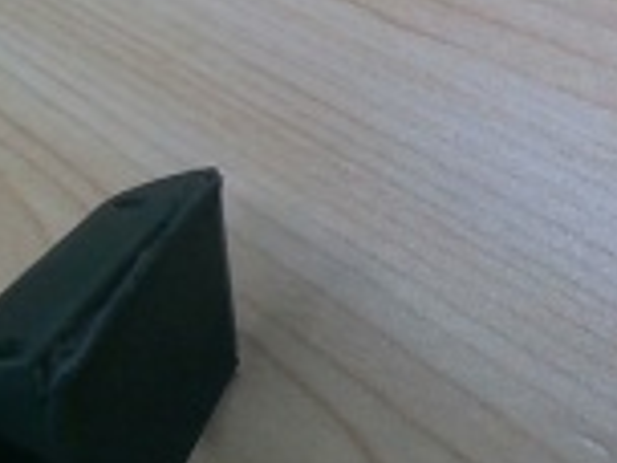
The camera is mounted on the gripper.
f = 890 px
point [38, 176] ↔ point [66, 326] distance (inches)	2.5
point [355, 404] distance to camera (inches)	4.1
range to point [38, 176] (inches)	4.9
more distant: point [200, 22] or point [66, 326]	point [200, 22]
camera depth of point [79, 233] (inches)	3.1
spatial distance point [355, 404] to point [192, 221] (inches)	1.3
